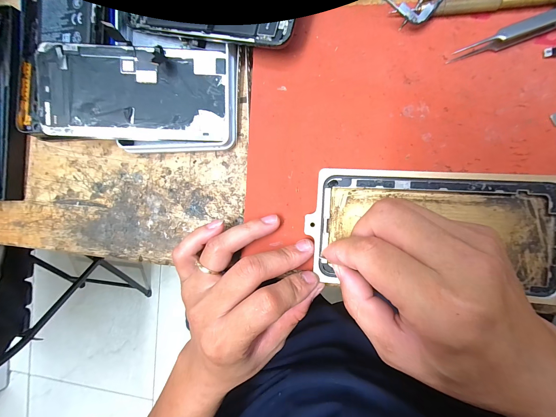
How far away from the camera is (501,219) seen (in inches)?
6.86

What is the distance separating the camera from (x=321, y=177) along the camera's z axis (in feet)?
0.61

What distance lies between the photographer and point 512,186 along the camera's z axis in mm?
169

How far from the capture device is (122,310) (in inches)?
40.44

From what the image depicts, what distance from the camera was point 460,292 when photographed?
11.0cm

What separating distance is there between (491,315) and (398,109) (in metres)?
0.14

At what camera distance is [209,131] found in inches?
8.07

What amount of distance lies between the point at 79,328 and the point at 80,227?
3.645 ft

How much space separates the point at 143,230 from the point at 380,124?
0.709 feet

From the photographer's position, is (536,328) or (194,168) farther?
(194,168)

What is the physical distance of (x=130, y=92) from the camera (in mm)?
198

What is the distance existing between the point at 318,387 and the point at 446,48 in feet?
1.13

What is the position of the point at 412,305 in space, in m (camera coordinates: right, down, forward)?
(0.063, 0.045, 0.117)

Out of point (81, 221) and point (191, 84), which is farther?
point (81, 221)

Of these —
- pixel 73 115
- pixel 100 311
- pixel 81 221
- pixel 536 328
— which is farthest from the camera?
pixel 100 311

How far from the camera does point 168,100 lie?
0.20 metres

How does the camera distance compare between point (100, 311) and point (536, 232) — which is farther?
point (100, 311)

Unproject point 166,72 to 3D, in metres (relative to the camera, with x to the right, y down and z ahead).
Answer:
(-0.088, -0.108, 0.200)

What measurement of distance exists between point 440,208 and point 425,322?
0.322 feet

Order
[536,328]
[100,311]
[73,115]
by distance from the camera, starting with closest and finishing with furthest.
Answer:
[536,328]
[73,115]
[100,311]

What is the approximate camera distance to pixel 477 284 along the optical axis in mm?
112

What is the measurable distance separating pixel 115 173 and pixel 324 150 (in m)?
0.18

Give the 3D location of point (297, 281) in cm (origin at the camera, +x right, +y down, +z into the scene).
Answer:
(1.3, 5.1, 17.4)
